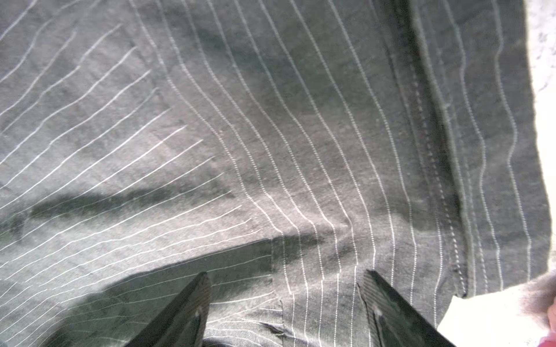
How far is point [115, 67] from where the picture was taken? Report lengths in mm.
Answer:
Point [115, 67] sits about 109 millimeters away.
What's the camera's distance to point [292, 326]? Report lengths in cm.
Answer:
The camera is 16.3 centimeters from point [292, 326].
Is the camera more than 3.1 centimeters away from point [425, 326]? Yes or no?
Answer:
yes
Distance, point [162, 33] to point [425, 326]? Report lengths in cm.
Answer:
approx 15.9 centimeters
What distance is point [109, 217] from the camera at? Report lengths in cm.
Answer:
That's 15.3 centimeters.
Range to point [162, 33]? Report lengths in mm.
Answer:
About 99 millimeters.
